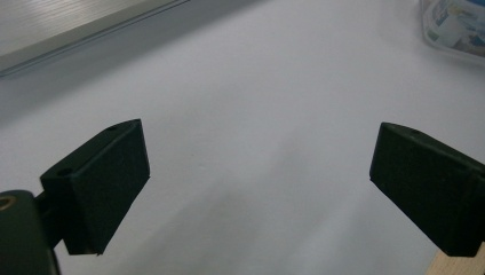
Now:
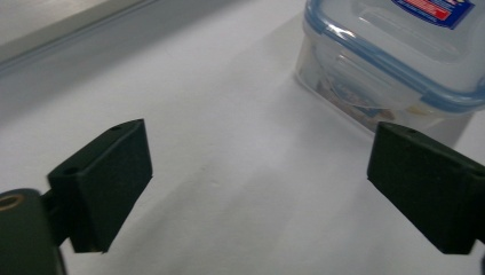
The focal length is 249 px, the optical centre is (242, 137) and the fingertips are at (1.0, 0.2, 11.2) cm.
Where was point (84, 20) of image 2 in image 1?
[91, 29]
